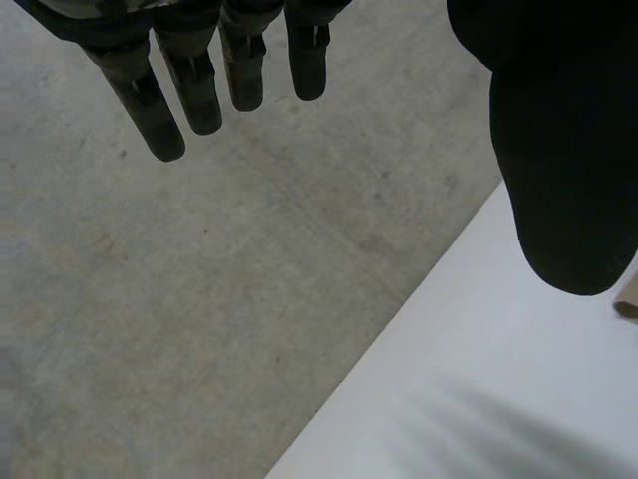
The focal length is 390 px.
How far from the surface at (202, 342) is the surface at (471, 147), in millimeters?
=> 567
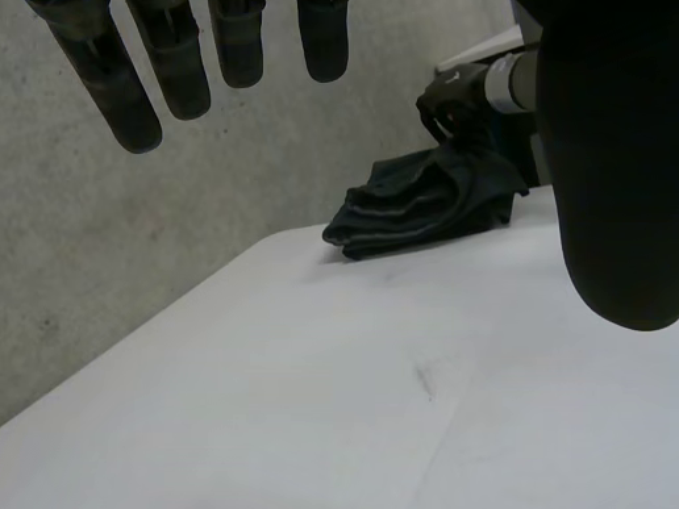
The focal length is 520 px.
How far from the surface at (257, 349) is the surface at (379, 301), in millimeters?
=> 139
